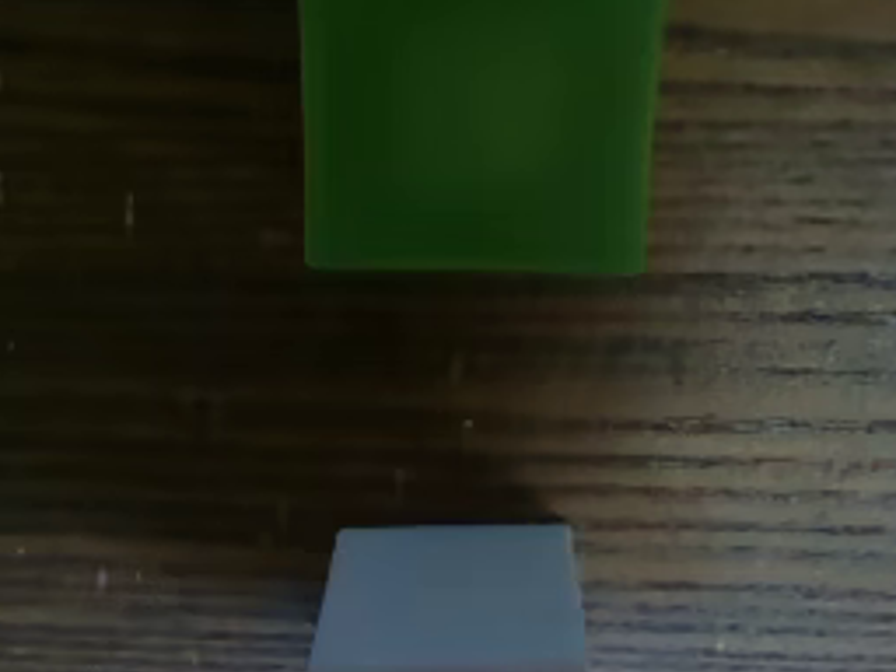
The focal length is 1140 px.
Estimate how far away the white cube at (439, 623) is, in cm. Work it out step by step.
Real size ≈ 2.5 cm
Edges: (316, 623), (582, 623)
Size in pixels = 582 - 316 = 266 px
Depth = focal length · real size / size in pixels = 1140 · 2.5 / 266 = 10.7 cm
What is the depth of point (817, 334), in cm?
11.5
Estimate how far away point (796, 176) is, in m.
0.108
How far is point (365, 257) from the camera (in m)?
0.086
